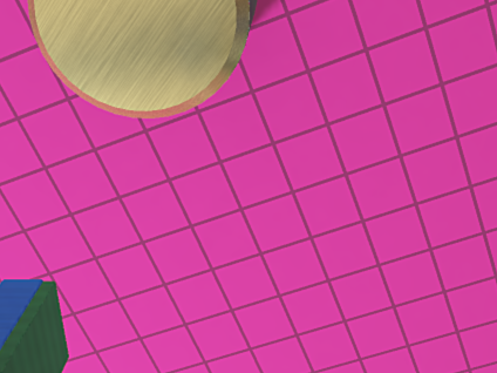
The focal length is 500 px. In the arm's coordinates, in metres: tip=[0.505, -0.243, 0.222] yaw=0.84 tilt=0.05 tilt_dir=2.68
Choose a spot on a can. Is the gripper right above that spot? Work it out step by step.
Can: at (141, 4)
Spot straight below the gripper: (288, 57)
Gap right in the picture ≈ -0.051 m
Gap up in the picture ≈ 0.039 m
Picture right, in the arm's axes = (cos(yaw), sin(yaw)) = (cos(0.84), sin(0.84)) = (0.667, 0.745)
Picture up, in the arm's axes = (-sin(yaw), cos(yaw)) = (-0.745, 0.667)
Move = gap right × picture right + gap up × picture up = -0.051 × (0.667, 0.745) + 0.039 × (-0.745, 0.667) = (-0.063, -0.012) m
Goal = tip + move = (0.505, -0.243) + (-0.063, -0.012) = (0.442, -0.255) m
Length of the move = √((-0.063)² + (-0.012)²) = 0.064 m
Lined up (within 0.02 m)? 0.064 ≥ 0.02, so no
